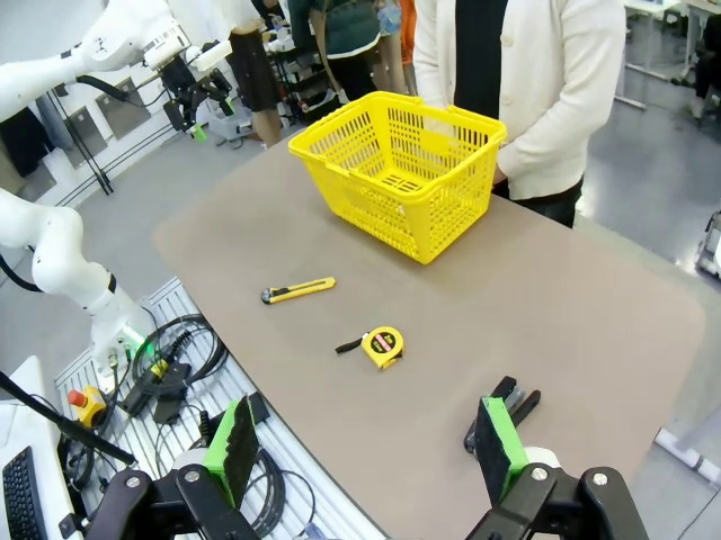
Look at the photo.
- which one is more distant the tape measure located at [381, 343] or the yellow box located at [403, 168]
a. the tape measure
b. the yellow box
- b
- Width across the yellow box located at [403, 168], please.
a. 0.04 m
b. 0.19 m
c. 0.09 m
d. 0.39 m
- d
